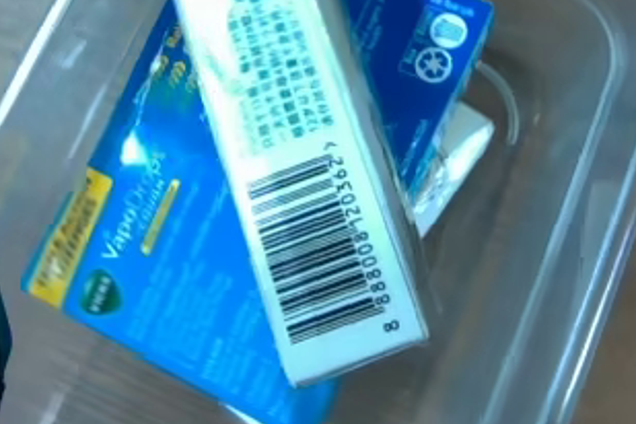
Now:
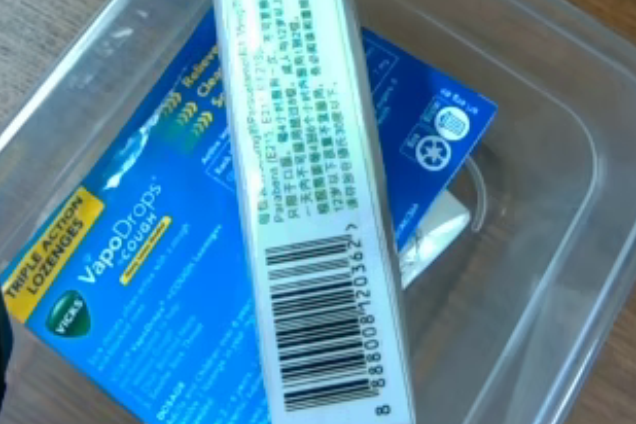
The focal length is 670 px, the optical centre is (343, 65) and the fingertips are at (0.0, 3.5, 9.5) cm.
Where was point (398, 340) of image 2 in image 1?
[397, 253]
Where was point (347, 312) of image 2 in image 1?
[339, 233]
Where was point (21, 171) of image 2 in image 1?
[30, 162]
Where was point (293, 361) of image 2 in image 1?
[291, 292]
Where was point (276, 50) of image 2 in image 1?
out of view
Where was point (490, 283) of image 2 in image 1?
[534, 193]
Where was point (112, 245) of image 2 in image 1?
[127, 218]
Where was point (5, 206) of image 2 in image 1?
[22, 198]
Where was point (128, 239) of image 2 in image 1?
[142, 209]
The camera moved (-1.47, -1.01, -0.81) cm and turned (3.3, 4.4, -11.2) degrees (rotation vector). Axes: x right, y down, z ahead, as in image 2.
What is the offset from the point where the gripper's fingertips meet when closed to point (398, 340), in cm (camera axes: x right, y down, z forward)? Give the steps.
Same point in image 1: (397, 253)
Lens distortion: small
Corrected for the turn = (397, 253) rotated by (-3.3, -4.4, 11.2) degrees = (304, 297)
Disparity in x = 304 − 398 = -94 px
Pixels from centre = 304 − 343 = -39 px
Depth = (focal length × move right − pixels from centre × move ahead) ÷ disparity = (670 × (-1.47) − (-39) × (-0.81)) ÷ (-94) = (-984.9 − 31.59) ÷ (-94) = -1016.49 ÷ (-94) = 10.8 cm
Right of the camera = (x − centre x) × depth ÷ focal length = (398 − 343) × 10.8 ÷ 670 = 0.9 cm
Down from the camera = (y − centre y) × depth ÷ focal length = (340 − 65) × 10.8 ÷ 670 = 4.4 cm
From the fingertips = (right, down, depth) − fingertips = (0.9, 4.4, 10.8) − (0.0, 3.5, 9.5) = (0.9, 0.9, 1.3) cm
If I closed now, would that point be between the fingertips? maybe
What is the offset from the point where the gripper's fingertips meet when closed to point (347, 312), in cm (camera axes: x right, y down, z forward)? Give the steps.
Same point in image 1: (339, 233)
Lens distortion: small
Corrected for the turn = (339, 233) rotated by (-3.3, -4.4, 11.2) degrees = (250, 266)
Disparity in x = 250 − 347 = -97 px
Pixels from centre = 250 − 343 = -93 px
Depth = (focal length × move right − pixels from centre × move ahead) ÷ disparity = (670 × (-1.47) − (-93) × (-0.81)) ÷ (-97) = (-984.9 − 75.33) ÷ (-97) = -1060.23 ÷ (-97) = 10.9 cm
Right of the camera = (x − centre x) × depth ÷ focal length = (347 − 343) × 10.9 ÷ 670 = 0.1 cm
Down from the camera = (y − centre y) × depth ÷ focal length = (312 − 65) × 10.9 ÷ 670 = 4.0 cm
From the fingertips = (right, down, depth) − fingertips = (0.1, 4.0, 10.9) − (0.0, 3.5, 9.5) = (0.1, 0.5, 1.4) cm
If I closed now, would that point be between the fingertips? maybe
